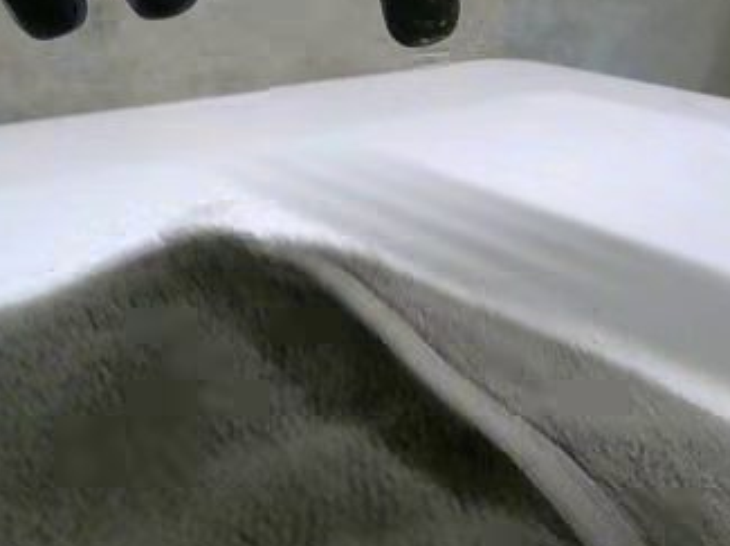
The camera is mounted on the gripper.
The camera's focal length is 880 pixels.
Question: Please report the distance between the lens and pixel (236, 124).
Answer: It's 65.0 centimetres away.

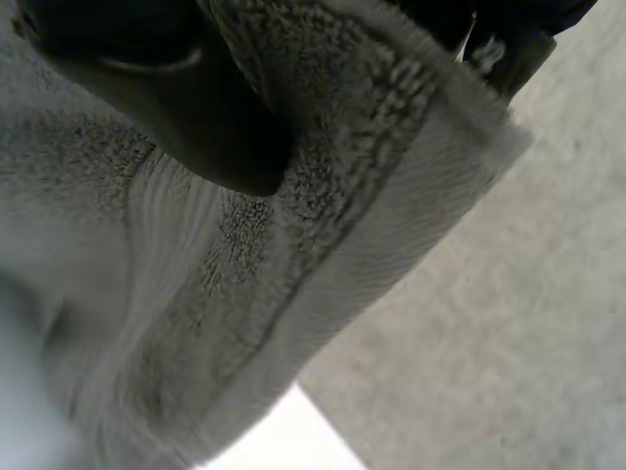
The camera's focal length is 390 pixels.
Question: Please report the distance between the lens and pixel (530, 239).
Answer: It's 59.1 centimetres away.

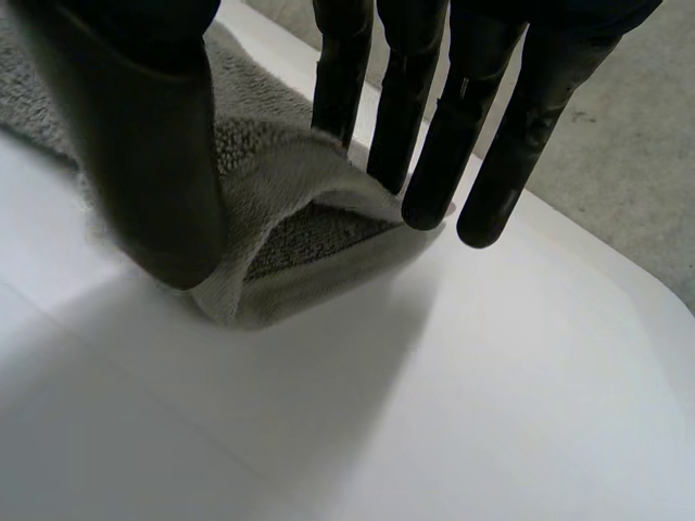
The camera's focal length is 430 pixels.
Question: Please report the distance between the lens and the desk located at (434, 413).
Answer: It's 15.3 centimetres away.

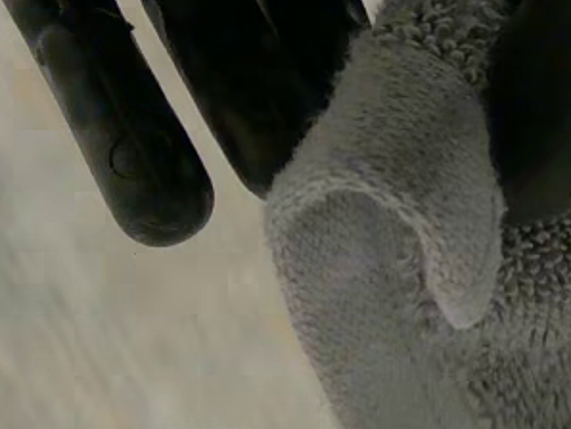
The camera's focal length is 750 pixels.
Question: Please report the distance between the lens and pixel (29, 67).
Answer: It's 58.9 centimetres away.

